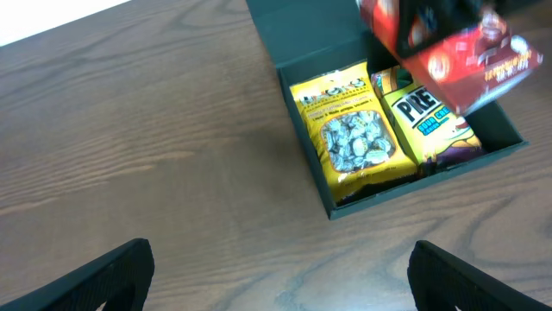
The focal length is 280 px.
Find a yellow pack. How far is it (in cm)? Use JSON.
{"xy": [363, 158], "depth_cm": 33.5}
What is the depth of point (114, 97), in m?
0.460
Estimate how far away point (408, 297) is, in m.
0.309
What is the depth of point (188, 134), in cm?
41.7
